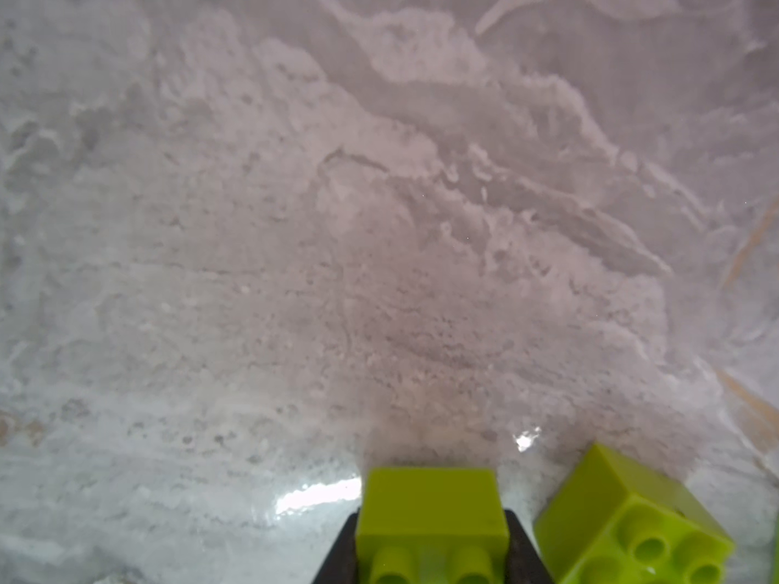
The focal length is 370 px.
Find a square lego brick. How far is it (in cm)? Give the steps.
Pixel: (431, 529)
Endpoints: (358, 563), (504, 563)
Apparent size = 504 - 358 = 146 px
Real size ~ 3.2 cm
Distance from the camera = focal length * real size / apparent size = 370 * 3.2 / 146 = 8.1 cm
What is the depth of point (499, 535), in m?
0.079
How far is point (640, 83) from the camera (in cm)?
7.5
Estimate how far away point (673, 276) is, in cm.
8.7
